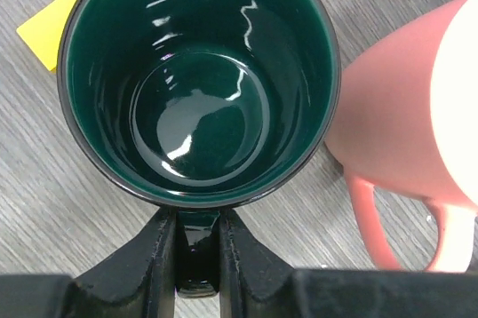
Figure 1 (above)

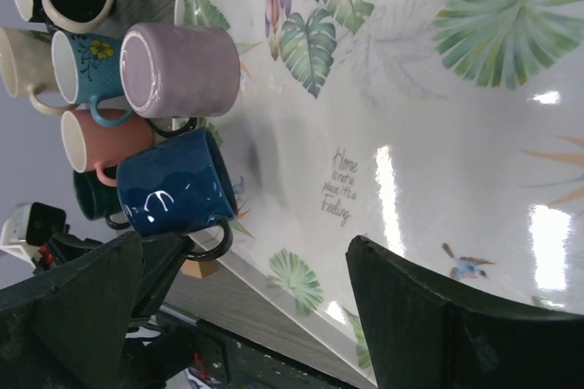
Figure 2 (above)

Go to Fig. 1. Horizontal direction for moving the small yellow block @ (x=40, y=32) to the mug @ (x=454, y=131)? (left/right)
Right.

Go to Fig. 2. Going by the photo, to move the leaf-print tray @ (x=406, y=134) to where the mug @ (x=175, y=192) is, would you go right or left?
Left.

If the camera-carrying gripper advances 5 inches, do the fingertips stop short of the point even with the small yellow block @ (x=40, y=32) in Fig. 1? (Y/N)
N.

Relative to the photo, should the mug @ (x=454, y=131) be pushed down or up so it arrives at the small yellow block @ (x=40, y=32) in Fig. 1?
Up.

